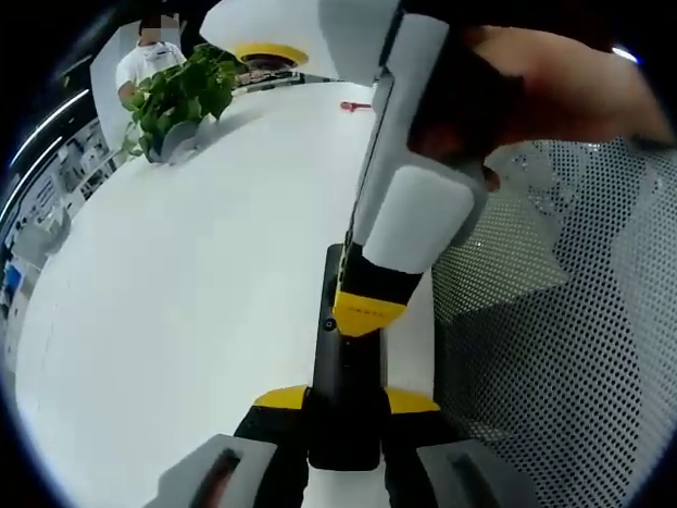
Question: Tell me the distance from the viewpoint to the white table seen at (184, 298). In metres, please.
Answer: The camera is 0.167 m from the white table seen at (184, 298).

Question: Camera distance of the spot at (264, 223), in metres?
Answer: I'd say 0.223 m.

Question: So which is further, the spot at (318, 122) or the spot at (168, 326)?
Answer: The spot at (318, 122) is further away.

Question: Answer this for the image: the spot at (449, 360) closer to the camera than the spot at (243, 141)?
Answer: Yes.

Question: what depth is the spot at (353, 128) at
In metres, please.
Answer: That's 0.409 m.

